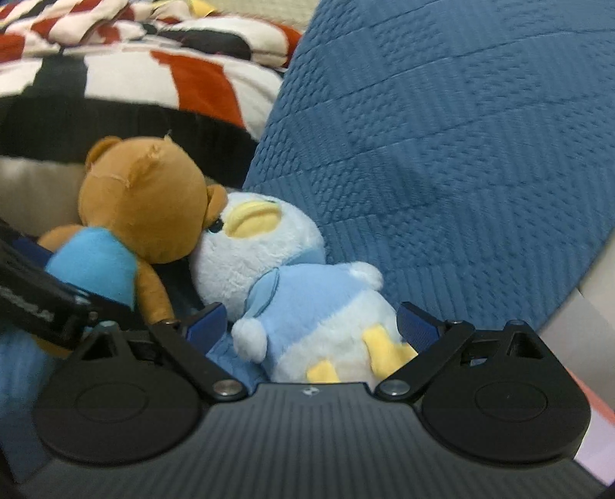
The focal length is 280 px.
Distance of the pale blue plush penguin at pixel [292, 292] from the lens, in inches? 8.2
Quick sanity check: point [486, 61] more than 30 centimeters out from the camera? no
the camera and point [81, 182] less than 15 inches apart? yes
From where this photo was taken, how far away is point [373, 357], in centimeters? 18.3
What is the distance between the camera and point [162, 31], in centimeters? 71.5
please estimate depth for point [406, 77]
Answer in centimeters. 22.1
